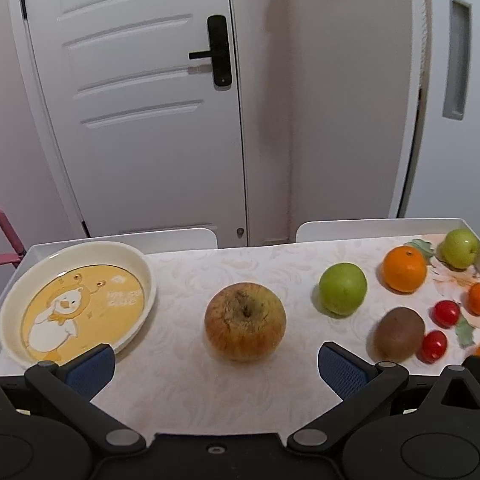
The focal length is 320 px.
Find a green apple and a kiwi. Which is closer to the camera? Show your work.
Green apple: at (343, 287), depth: about 29.8 cm
Kiwi: at (399, 333), depth: about 26.0 cm
Depths: 26.0 < 29.8
Closer: kiwi
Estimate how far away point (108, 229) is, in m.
1.431
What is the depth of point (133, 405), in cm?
26.7
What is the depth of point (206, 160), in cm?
121.6
